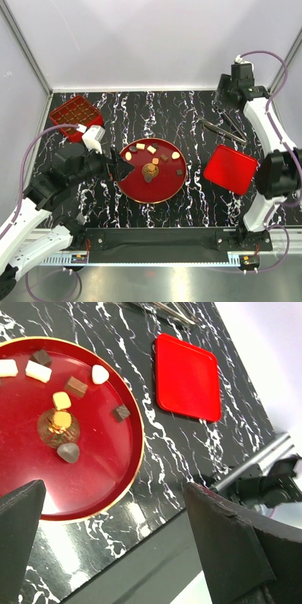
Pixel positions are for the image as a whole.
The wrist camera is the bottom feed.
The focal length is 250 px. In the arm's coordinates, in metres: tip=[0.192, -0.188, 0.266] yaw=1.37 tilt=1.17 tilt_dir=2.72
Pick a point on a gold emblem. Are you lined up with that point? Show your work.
Gold emblem: pixel (58, 424)
Going straight down, the gripper lands at: (38, 505)
Offset right in the image ≈ 0.018 m
Offset up in the image ≈ 0.123 m
Image right, in the arm's axes = (cos(yaw), sin(yaw)) = (cos(1.37), sin(1.37)) = (0.199, 0.980)
Image up, in the arm's axes = (-sin(yaw), cos(yaw)) = (-0.980, 0.199)
Move = offset right × image right + offset up × image up = 0.018 × (0.199, 0.980) + 0.123 × (-0.980, 0.199) = (-0.117, 0.042) m
Goal = tip + move = (0.192, -0.188) + (-0.117, 0.042) = (0.075, -0.146) m
Length of the move = √((-0.117)² + 0.042²) = 0.124 m
Lined up (within 0.02 m)? 0.124 ≥ 0.02, so no
